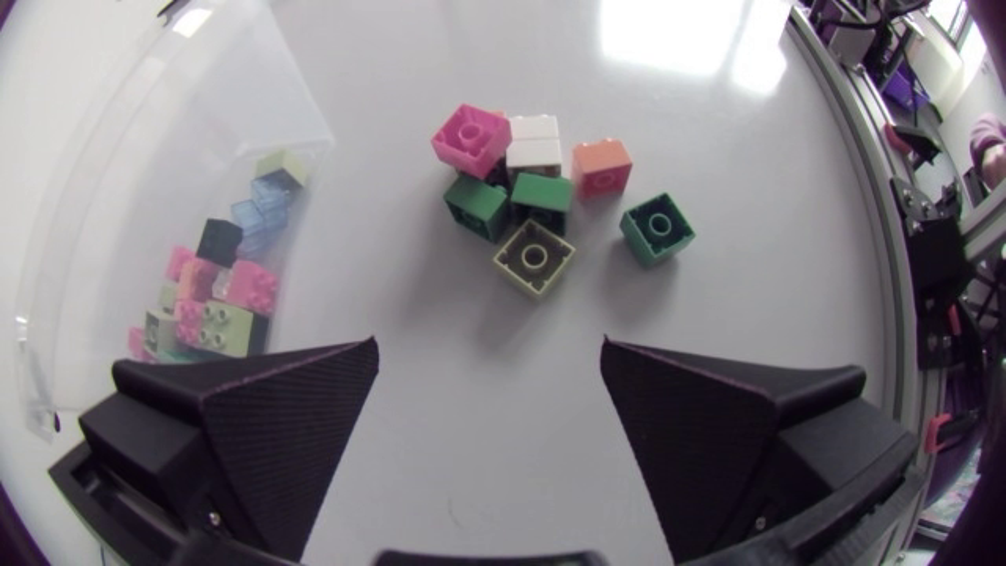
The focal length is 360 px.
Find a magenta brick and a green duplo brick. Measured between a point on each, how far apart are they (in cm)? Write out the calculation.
Magenta brick: pixel (473, 139), depth ≈ 18.2 cm
Green duplo brick: pixel (477, 202), depth ≈ 19.2 cm
Gap in the image plane ≈ 3.3 cm
Depth gap = 19.2 − 18.2 = 1.0 cm
Total distance = √(gap in the image plane² + depth gap²) = √(3.3² + 1.0²) = 3.4 cm
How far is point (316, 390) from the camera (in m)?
0.07
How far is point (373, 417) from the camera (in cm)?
18.7
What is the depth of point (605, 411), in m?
0.17
